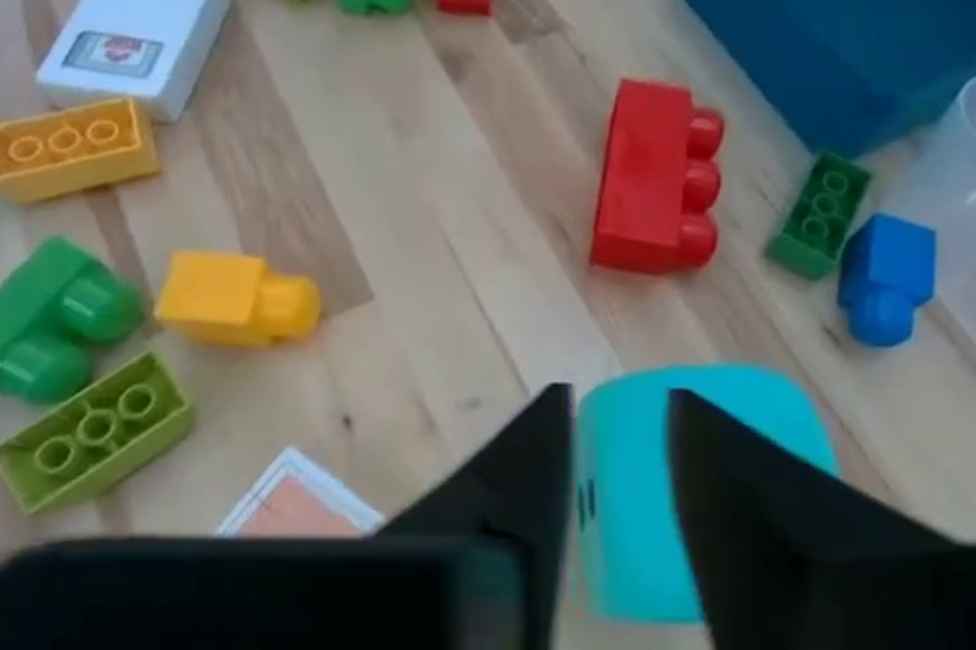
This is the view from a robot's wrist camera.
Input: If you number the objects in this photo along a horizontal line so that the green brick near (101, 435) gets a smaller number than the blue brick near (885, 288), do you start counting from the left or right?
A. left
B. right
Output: A.
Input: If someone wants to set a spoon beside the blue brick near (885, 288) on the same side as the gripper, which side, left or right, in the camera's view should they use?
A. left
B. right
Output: A.
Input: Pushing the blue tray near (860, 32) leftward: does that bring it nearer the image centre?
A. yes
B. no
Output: A.
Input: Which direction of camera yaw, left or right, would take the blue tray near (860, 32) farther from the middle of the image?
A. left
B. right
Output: A.
